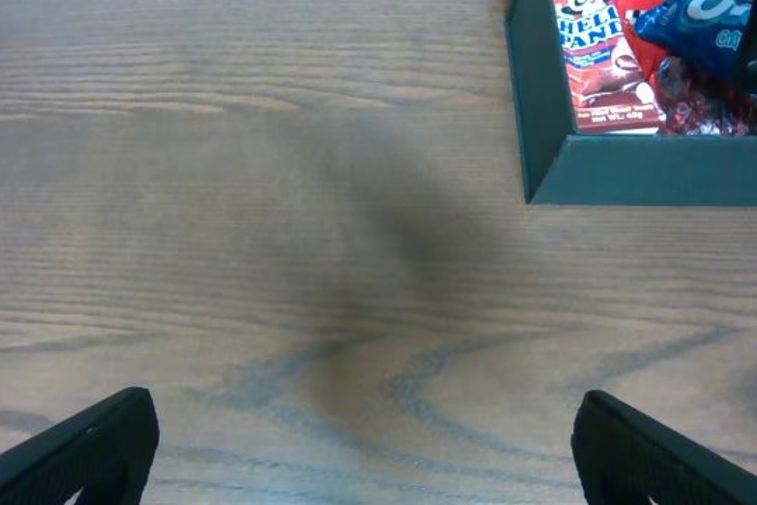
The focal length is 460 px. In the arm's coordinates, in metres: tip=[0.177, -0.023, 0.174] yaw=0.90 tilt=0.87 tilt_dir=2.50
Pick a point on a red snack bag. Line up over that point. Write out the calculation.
Red snack bag: at (648, 51)
Where the gripper would land: (370, 439)
Gap right in the image ≈ 0.185 m
Gap up in the image ≈ 0.236 m
Image right, in the arm's axes = (cos(yaw), sin(yaw)) = (cos(0.90), sin(0.90)) = (0.622, 0.783)
Image up, in the arm's axes = (-sin(yaw), cos(yaw)) = (-0.783, 0.622)
Move = gap right * image right + gap up * image up = 0.185 * (0.622, 0.783) + 0.236 * (-0.783, 0.622) = (-0.070, 0.292) m
Goal = tip + move = (0.177, -0.023) + (-0.070, 0.292) = (0.107, 0.269) m
Distance to move = sqrt((-0.070)^2 + 0.292^2) = 0.300 m
Already lined up (within 0.02 m)? 0.300 >= 0.02, so no
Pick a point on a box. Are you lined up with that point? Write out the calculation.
Box: at (583, 169)
Where the gripper would land: (370, 439)
Gap right in the image ≈ 0.131 m
Gap up in the image ≈ 0.151 m
Image right, in the arm's axes = (cos(yaw), sin(yaw)) = (cos(0.90), sin(0.90)) = (0.622, 0.783)
Image up, in the arm's axes = (-sin(yaw), cos(yaw)) = (-0.783, 0.622)
Move = gap right * image right + gap up * image up = 0.131 * (0.622, 0.783) + 0.151 * (-0.783, 0.622) = (-0.037, 0.196) m
Goal = tip + move = (0.177, -0.023) + (-0.037, 0.196) = (0.140, 0.173) m
Distance to move = sqrt((-0.037)^2 + 0.196^2) = 0.199 m
Lined up (within 0.02 m)? 0.199 >= 0.02, so no
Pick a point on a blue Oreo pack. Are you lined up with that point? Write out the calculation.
Blue Oreo pack: at (696, 27)
Where the gripper would land: (370, 439)
Gap right in the image ≈ 0.201 m
Gap up in the image ≈ 0.232 m
Image right, in the arm's axes = (cos(yaw), sin(yaw)) = (cos(0.90), sin(0.90)) = (0.622, 0.783)
Image up, in the arm's axes = (-sin(yaw), cos(yaw)) = (-0.783, 0.622)
Move = gap right * image right + gap up * image up = 0.201 * (0.622, 0.783) + 0.232 * (-0.783, 0.622) = (-0.057, 0.302) m
Goal = tip + move = (0.177, -0.023) + (-0.057, 0.302) = (0.120, 0.279) m
Distance to move = sqrt((-0.057)^2 + 0.302^2) = 0.307 m
Lined up (within 0.02 m)? 0.307 >= 0.02, so no
